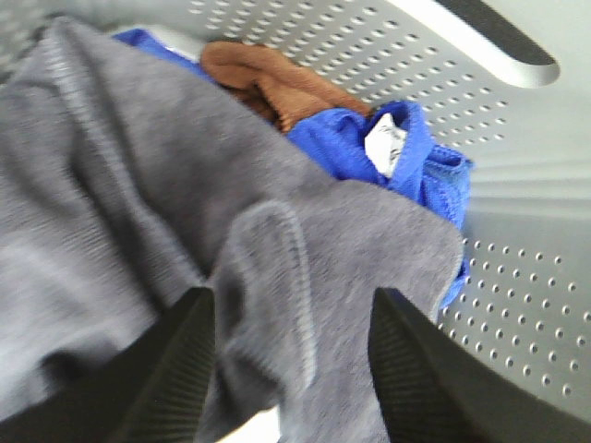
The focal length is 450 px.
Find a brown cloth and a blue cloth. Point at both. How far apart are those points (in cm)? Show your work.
Brown cloth: at (283, 91), depth ≈ 24.7 cm
Blue cloth: at (431, 173), depth ≈ 26.8 cm
Gap in the image plane ≈ 9.6 cm
Depth gap = 26.8 − 24.7 = 2.1 cm
Distance = √(gap in the image plane² + depth gap²) = √(9.6² + 2.1²) = 9.8 cm
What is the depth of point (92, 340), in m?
0.147
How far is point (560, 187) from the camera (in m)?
0.216
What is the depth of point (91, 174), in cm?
16.6
